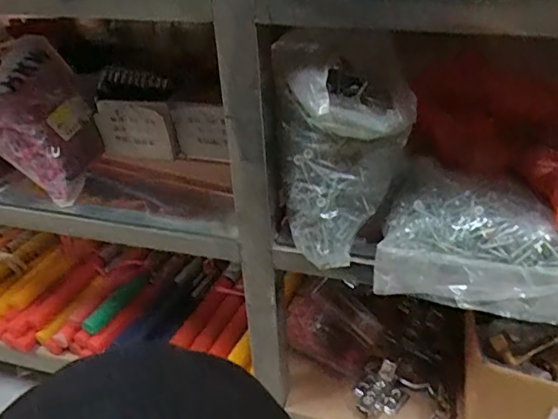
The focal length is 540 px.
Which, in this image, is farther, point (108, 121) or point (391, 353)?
point (391, 353)

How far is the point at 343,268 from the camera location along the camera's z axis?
0.438 m

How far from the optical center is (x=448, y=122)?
1.518 feet

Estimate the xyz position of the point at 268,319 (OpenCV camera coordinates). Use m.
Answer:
(-0.010, 0.106, 0.516)

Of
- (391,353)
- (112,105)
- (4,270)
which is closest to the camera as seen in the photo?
(112,105)

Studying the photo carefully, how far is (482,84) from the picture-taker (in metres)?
0.452

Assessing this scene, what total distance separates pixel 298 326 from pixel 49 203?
0.304 m

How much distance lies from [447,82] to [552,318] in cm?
19.9

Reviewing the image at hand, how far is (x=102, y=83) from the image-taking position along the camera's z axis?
559 mm

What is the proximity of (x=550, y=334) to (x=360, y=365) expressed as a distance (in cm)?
20.3

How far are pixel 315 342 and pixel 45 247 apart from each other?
0.395 meters

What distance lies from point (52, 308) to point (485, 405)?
505 millimetres

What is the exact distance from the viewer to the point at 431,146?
1.554 ft

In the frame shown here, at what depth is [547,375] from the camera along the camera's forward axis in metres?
0.472

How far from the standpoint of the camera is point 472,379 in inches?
20.08

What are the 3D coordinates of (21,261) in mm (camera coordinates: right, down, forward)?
(-337, 69, 705)

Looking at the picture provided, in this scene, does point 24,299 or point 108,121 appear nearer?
point 108,121

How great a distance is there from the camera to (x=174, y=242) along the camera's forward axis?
18.80 inches

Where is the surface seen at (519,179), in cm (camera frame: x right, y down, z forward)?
(20.5, -2.6, 45.8)

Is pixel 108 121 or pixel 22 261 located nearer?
pixel 108 121

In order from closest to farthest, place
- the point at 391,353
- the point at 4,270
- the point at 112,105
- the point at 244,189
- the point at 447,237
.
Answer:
the point at 447,237 < the point at 244,189 < the point at 112,105 < the point at 391,353 < the point at 4,270

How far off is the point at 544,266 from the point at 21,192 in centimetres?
45.9

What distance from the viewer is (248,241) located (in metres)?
0.473
